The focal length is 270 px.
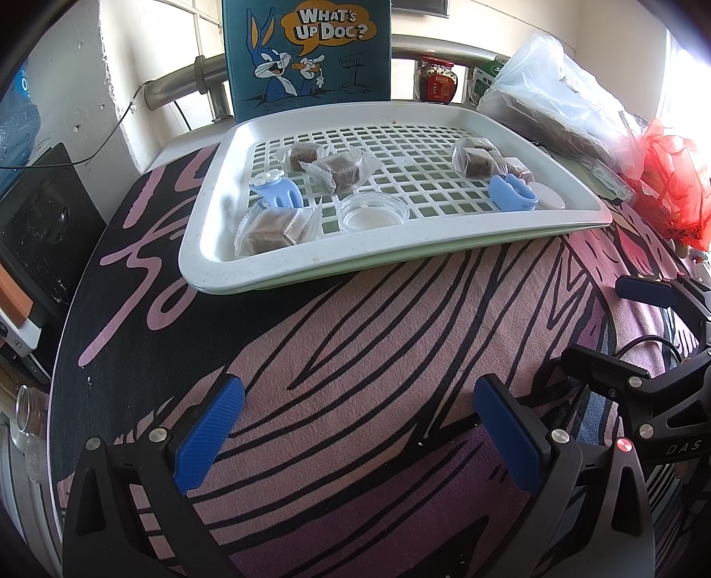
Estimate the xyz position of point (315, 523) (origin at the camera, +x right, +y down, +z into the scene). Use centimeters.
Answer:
(-1.6, 8.6, 7.7)

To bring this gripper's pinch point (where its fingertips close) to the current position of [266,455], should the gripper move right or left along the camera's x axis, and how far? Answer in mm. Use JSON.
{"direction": "left", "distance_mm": 37}

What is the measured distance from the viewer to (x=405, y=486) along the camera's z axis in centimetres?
8.7

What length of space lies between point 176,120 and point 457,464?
70.8cm

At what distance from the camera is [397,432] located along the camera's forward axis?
10.0 centimetres

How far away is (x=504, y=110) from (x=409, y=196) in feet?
1.131

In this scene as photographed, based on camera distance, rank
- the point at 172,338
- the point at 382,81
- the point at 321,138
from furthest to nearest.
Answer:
the point at 382,81 → the point at 321,138 → the point at 172,338

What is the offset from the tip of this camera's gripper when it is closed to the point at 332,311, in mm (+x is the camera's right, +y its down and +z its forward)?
(-12, -28, 5)

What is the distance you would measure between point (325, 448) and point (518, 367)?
0.097 metres

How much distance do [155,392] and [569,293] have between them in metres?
0.252

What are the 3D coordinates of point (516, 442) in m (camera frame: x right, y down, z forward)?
(0.050, 0.045, 0.066)

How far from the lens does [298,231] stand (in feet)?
0.431

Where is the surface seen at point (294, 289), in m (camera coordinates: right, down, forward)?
(-0.033, -0.005, 0.144)

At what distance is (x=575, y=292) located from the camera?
0.465ft

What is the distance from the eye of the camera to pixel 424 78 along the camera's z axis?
38.3cm

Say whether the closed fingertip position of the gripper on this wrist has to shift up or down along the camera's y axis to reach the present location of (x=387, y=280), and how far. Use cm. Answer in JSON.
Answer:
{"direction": "up", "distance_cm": 4.4}

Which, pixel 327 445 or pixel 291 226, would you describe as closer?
pixel 327 445

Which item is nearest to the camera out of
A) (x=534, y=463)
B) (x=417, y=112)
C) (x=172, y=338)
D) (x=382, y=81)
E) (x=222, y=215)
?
(x=534, y=463)

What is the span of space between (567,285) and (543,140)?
32.4cm

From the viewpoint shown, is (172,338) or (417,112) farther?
(417,112)

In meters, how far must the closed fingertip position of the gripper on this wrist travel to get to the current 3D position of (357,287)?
0.042

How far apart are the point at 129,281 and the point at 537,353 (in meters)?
0.266

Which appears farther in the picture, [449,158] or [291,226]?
[449,158]

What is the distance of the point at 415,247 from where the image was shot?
112 millimetres

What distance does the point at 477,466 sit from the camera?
0.292 ft

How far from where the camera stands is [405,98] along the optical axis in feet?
1.567

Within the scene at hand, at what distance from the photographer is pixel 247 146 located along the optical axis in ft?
0.791
